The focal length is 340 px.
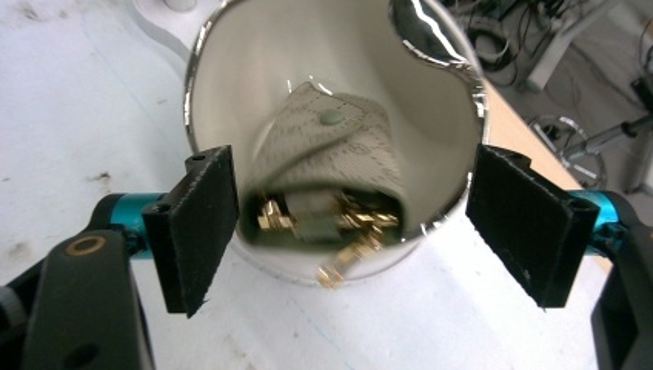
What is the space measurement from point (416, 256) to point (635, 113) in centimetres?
194.2

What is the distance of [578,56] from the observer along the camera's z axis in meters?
1.560

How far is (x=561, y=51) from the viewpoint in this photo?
4.617 ft

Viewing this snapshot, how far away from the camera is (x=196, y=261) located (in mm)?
80

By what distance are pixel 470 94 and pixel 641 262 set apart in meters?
0.085

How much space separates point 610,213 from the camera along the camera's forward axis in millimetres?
81

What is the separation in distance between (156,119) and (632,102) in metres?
2.089

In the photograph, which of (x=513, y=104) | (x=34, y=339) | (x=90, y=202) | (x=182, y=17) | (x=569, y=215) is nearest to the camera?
(x=34, y=339)

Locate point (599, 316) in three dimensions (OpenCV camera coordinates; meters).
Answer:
(0.058, 0.028, 0.070)

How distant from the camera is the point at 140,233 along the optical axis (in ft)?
0.256

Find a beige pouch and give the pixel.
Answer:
(331, 154)

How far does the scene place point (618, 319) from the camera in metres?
0.066

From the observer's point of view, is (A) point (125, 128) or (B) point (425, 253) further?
(B) point (425, 253)

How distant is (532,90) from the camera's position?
1.318 m

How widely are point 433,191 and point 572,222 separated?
67mm

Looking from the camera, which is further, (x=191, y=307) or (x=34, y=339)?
(x=191, y=307)

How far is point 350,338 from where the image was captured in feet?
0.637

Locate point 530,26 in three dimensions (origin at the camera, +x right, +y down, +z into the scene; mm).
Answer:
(938, -722, 1523)
